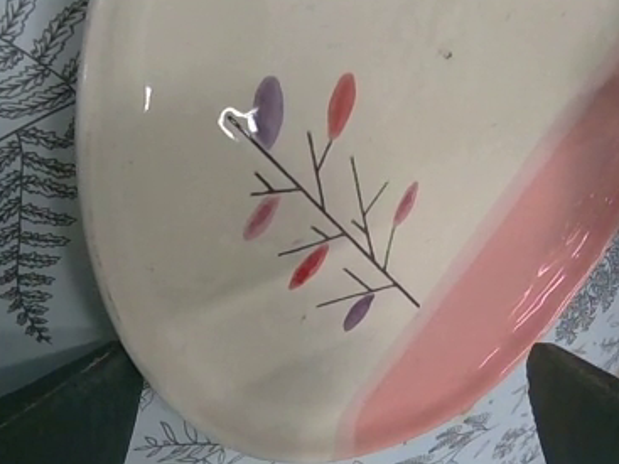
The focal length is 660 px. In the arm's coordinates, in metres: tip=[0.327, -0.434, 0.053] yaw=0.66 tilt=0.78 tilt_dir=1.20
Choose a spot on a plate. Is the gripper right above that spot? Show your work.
Plate: at (376, 86)
Spot straight below the gripper: (273, 315)
Error right in the image ≈ 0.031 m
Error up in the image ≈ 0.052 m
Image right, in the arm's axes = (cos(yaw), sin(yaw)) = (cos(0.66), sin(0.66)) = (0.790, 0.613)
Image up, in the arm's axes = (-sin(yaw), cos(yaw)) = (-0.613, 0.790)
Move = error right × image right + error up × image up = 0.031 × (0.790, 0.613) + 0.052 × (-0.613, 0.790) = (-0.007, 0.060) m
Target = tip + move = (0.327, -0.434) + (-0.007, 0.060) = (0.320, -0.374) m
Length of the move = √((-0.007)² + 0.060²) = 0.060 m
Lined up (within 0.02 m)? 0.060 ≥ 0.02, so no
